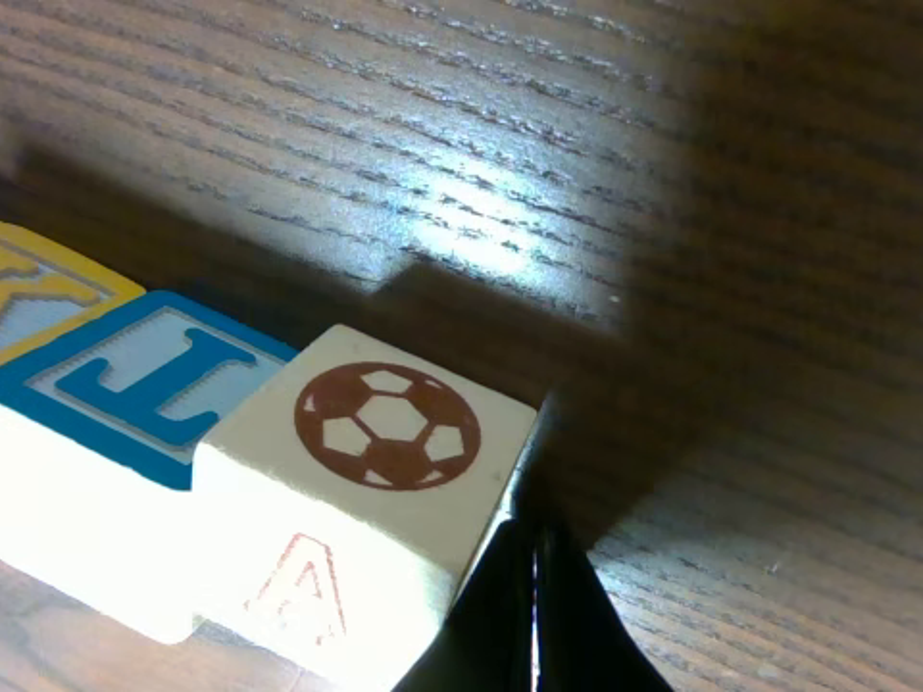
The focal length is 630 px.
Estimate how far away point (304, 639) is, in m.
0.076
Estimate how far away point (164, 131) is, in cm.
8.1
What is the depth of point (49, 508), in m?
0.077
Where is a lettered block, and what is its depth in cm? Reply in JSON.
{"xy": [352, 469], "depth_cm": 6.8}
